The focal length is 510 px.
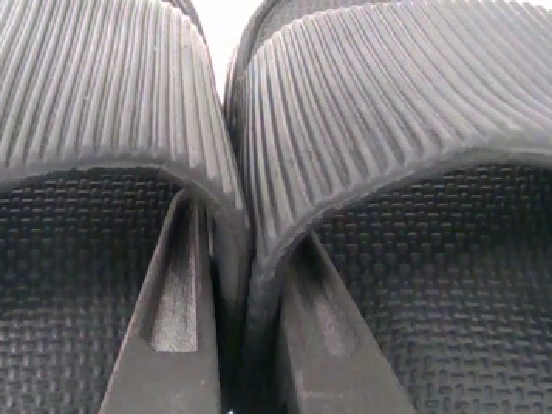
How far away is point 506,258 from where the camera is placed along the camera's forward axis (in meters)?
0.132

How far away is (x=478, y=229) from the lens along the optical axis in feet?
0.438

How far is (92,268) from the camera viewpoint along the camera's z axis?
10.2 cm

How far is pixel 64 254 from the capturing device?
0.335 feet

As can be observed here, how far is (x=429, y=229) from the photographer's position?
0.420 feet
